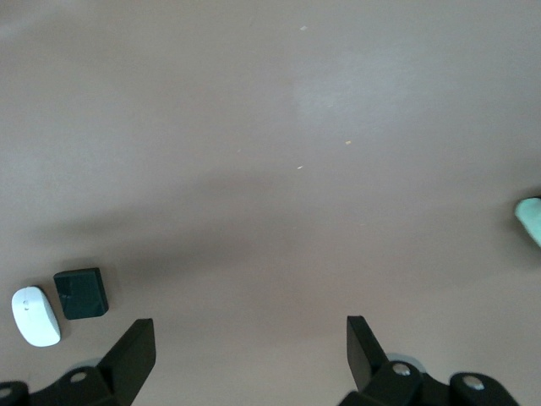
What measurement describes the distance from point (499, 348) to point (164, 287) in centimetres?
59.9

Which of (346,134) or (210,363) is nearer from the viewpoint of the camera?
(346,134)

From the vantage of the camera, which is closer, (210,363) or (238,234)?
(238,234)

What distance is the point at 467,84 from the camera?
482mm

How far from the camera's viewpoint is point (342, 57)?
480 mm

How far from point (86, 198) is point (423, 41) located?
578 millimetres

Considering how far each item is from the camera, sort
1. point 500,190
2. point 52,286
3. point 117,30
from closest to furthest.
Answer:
point 117,30 → point 500,190 → point 52,286

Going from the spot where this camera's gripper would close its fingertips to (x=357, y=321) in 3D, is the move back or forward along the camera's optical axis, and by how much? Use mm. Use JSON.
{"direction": "back", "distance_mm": 27}

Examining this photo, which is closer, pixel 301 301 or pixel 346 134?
pixel 346 134

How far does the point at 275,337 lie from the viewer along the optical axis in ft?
1.906

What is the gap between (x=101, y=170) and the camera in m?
0.526

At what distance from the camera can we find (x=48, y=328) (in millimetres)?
566

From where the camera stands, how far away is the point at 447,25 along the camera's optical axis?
0.466m

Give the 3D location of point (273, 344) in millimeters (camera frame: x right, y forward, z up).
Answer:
(1, 584, -251)

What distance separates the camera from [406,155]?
19.97 inches

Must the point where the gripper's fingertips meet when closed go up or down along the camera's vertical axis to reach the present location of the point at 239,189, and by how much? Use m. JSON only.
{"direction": "up", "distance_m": 0.083}

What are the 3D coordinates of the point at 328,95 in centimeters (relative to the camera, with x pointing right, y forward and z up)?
(8.4, 49.1, 16.4)

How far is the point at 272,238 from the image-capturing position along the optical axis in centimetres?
54.3

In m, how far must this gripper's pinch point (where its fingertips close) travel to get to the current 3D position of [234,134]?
0.386

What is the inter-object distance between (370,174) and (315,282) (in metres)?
0.202

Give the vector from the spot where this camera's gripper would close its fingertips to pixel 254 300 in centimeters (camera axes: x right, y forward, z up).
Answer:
(-2.0, 40.3, -10.7)

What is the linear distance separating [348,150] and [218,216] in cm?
23.2

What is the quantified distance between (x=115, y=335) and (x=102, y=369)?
556mm

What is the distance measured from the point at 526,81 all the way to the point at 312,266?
42.7cm

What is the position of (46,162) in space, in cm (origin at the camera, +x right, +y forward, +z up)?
(-36.6, 52.6, 6.7)

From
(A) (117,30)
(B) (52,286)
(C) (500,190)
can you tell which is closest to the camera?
(A) (117,30)

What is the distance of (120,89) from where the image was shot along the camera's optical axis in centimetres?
49.8
